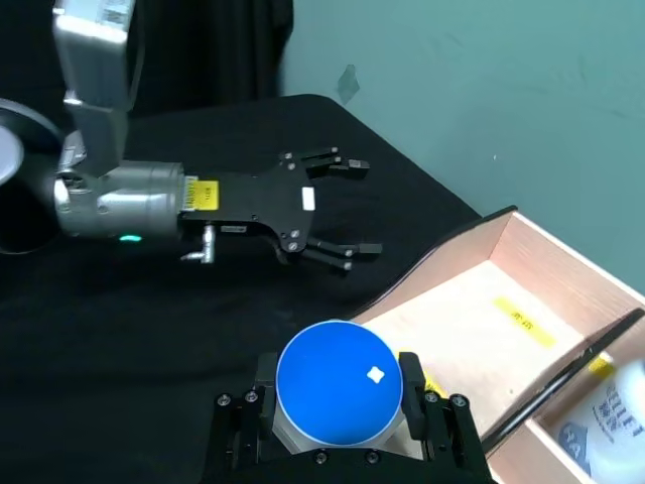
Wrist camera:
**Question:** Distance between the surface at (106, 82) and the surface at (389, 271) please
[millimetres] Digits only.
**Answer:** 339

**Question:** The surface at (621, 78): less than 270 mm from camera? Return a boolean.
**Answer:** False

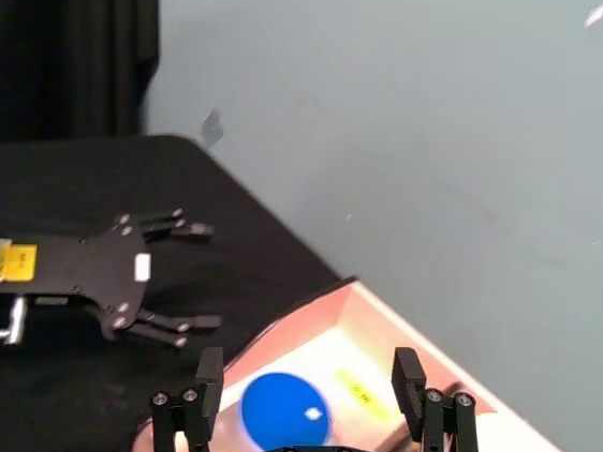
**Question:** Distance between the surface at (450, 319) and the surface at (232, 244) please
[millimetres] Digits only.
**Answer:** 288

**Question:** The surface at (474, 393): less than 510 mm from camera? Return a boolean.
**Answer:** True

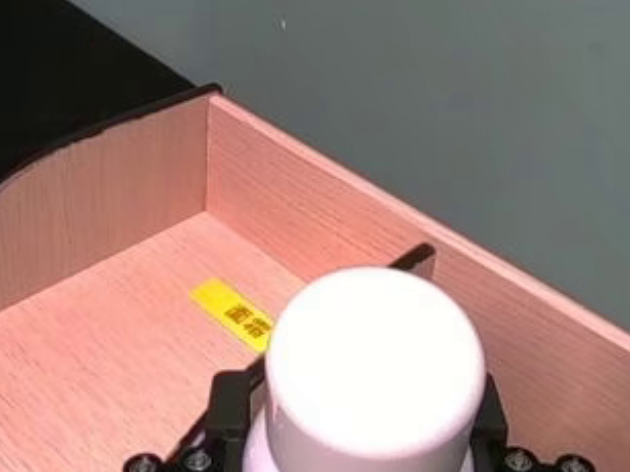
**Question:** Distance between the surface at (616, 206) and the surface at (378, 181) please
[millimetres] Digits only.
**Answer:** 156

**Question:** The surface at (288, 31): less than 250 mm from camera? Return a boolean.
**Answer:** False

